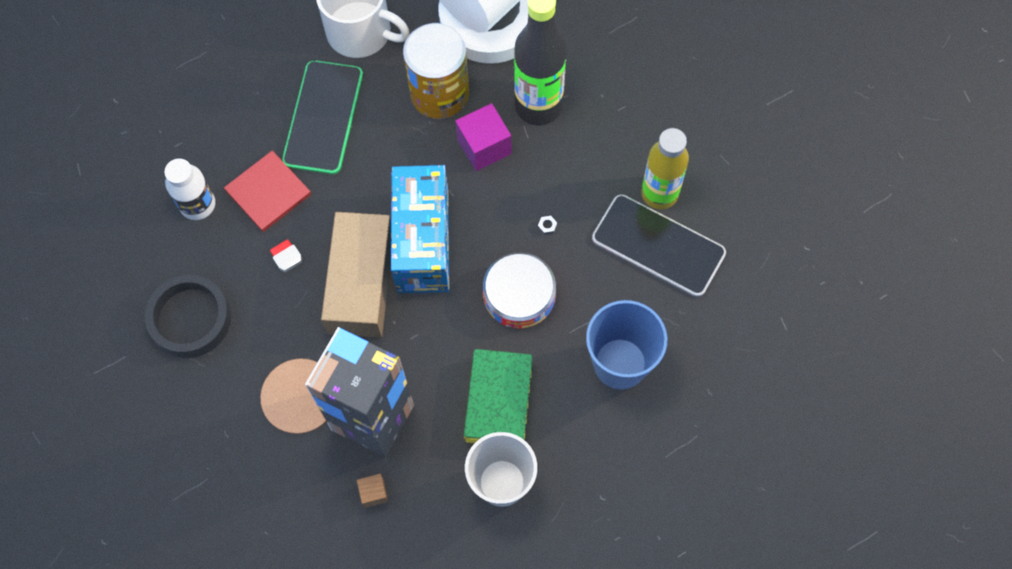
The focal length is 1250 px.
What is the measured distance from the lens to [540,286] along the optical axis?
1451 mm

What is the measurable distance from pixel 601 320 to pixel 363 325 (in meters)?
0.272

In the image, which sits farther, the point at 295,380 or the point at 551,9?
the point at 295,380

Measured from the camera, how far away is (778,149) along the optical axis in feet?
5.081

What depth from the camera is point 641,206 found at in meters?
1.515

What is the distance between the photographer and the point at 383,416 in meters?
1.314

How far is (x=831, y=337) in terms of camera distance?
1.462 metres

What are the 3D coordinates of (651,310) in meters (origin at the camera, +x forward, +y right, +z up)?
(1.376, 0.159, -0.029)

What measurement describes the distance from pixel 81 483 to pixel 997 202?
44.39 inches

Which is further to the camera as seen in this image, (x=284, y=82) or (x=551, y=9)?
(x=284, y=82)

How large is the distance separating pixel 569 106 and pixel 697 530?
547mm

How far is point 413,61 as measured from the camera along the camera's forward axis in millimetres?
1472

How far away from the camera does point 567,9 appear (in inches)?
63.89

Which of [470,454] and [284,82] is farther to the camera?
[284,82]

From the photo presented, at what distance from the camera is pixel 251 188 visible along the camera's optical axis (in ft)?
5.013

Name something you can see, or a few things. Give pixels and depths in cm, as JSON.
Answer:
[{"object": "cup", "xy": [500, 468], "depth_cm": 140.8}]

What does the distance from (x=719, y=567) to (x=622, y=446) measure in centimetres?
16.9

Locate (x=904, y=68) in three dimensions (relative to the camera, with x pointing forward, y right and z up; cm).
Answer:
(158.7, 50.5, 27.4)
